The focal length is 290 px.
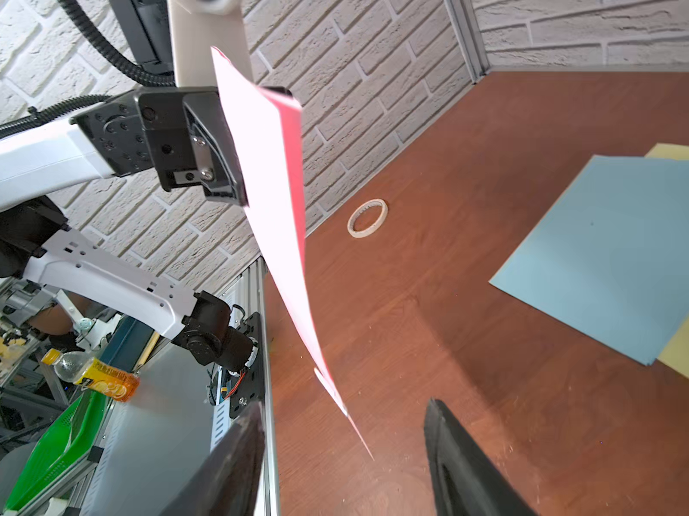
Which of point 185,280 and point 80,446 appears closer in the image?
point 185,280

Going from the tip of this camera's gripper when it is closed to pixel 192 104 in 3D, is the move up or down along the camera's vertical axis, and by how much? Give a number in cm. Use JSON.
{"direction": "up", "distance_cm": 13.6}

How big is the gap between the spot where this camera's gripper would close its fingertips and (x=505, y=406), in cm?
24.0

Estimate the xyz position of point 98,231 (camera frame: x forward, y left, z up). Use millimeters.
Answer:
(662, 557, 58)

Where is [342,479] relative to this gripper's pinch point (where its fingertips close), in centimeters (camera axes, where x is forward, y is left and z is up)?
(22.4, 0.3, -17.6)

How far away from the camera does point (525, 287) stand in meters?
0.319

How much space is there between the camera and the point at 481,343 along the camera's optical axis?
1.027 feet

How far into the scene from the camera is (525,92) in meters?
0.520

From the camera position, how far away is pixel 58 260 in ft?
1.196

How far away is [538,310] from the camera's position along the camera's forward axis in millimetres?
298

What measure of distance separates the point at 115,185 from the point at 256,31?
16.60 inches

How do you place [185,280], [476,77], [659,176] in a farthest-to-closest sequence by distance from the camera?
[185,280]
[476,77]
[659,176]

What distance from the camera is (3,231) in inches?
12.73

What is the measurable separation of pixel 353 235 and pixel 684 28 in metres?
0.507

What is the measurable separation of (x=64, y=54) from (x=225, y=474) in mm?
751

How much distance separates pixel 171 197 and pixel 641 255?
31.22 inches

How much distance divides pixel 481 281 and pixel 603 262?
0.116 meters

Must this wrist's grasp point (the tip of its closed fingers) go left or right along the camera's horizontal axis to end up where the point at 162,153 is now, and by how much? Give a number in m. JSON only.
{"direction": "left", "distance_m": 0.125}

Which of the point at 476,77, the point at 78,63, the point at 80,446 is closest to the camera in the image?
the point at 78,63

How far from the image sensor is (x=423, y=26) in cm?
63.6

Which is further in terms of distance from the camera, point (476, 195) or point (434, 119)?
point (434, 119)

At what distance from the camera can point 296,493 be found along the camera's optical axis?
0.343 meters

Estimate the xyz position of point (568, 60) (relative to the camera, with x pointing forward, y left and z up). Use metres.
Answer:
(0.500, -0.394, 0.324)

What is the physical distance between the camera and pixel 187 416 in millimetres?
561

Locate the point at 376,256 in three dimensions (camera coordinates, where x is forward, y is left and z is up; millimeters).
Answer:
(505, -55, 3)

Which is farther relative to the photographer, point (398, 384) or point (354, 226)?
point (354, 226)

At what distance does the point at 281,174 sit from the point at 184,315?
0.452 metres
